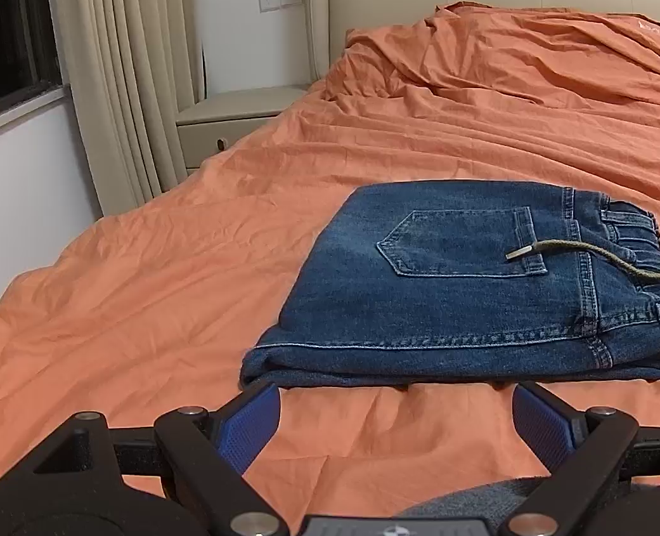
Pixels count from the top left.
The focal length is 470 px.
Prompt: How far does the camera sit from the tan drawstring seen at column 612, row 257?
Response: About 30.3 centimetres from the camera.

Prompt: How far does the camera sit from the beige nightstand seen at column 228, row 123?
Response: About 134.8 centimetres from the camera.

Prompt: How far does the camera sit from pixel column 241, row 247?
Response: About 44.8 centimetres from the camera.

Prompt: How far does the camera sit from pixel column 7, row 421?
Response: About 28.4 centimetres from the camera.

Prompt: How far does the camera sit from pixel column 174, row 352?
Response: About 33.3 centimetres from the camera.

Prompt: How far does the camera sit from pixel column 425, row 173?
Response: About 55.8 centimetres from the camera.

